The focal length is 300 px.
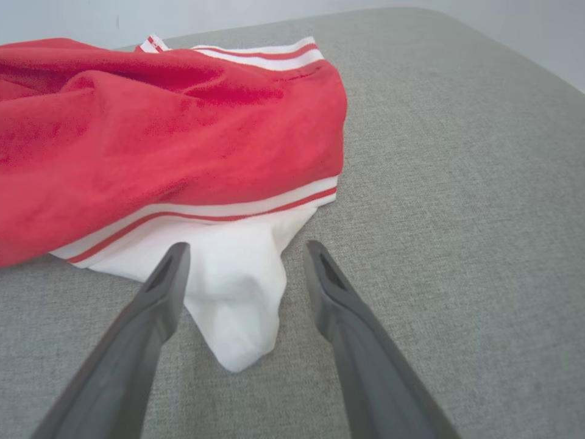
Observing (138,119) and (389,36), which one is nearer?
(138,119)

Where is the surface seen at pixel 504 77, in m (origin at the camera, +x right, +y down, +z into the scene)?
(0.170, -0.113, 0.262)

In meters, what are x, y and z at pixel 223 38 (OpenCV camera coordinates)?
(-0.074, -0.193, 0.326)

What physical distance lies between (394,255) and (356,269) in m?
0.021

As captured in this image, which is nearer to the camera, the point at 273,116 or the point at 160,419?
the point at 160,419

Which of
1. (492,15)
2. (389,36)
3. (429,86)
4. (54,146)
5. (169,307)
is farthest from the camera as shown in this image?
(492,15)

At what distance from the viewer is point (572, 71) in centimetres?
70.4

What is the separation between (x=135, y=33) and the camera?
0.508 meters

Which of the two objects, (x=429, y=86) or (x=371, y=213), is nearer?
(x=371, y=213)

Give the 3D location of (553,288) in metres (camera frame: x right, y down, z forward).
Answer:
(0.116, 0.031, 0.139)

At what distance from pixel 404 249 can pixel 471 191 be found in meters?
0.055

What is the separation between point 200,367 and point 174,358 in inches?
0.48

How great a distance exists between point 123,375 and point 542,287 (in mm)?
168

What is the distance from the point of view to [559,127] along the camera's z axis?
211 mm

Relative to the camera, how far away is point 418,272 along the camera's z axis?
0.480 ft

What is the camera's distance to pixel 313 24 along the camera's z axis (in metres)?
0.359

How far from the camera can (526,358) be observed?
0.411 ft

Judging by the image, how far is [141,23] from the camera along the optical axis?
501mm

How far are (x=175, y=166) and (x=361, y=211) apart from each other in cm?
9.8

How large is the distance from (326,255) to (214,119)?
96mm

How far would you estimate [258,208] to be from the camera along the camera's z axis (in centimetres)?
14.3

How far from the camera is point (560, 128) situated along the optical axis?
8.27 inches

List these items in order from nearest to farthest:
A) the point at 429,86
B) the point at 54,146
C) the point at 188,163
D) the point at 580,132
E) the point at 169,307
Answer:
the point at 169,307, the point at 188,163, the point at 54,146, the point at 580,132, the point at 429,86
